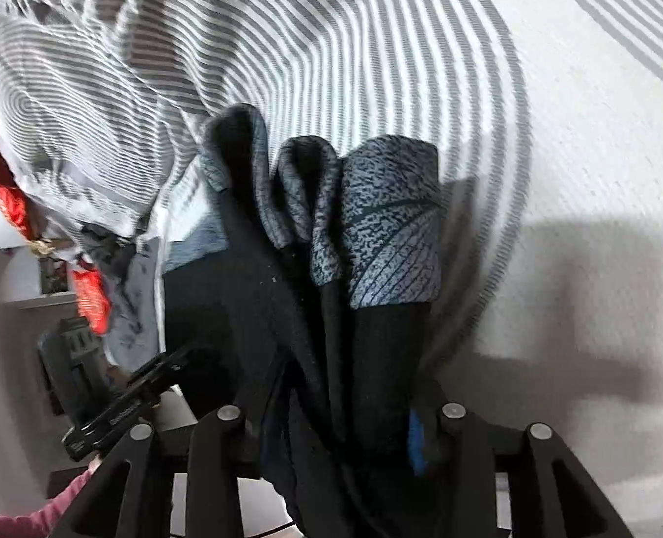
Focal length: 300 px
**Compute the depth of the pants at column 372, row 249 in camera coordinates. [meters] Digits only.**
0.093

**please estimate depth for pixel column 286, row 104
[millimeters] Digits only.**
276

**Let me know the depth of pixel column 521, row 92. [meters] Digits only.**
0.114

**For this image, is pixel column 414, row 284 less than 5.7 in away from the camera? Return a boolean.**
true

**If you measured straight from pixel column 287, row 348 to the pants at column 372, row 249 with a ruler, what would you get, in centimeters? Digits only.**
5.1

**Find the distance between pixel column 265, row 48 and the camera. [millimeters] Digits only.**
261

